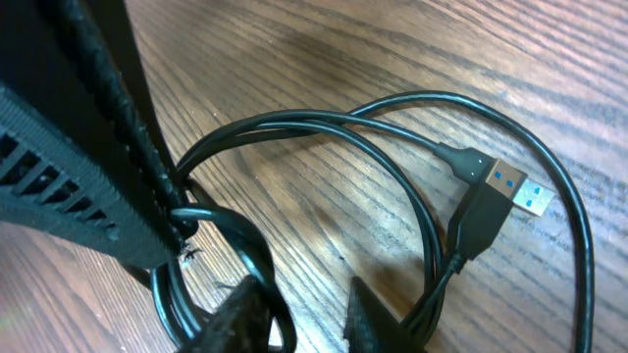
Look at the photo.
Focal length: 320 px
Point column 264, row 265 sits 8.6cm from the camera.
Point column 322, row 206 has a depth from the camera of 17.0cm.
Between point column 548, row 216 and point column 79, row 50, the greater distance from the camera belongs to point column 548, row 216.
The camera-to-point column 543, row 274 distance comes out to 12.8cm.
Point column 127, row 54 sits 7.8cm from the camera.
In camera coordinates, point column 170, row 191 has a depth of 8.7cm.
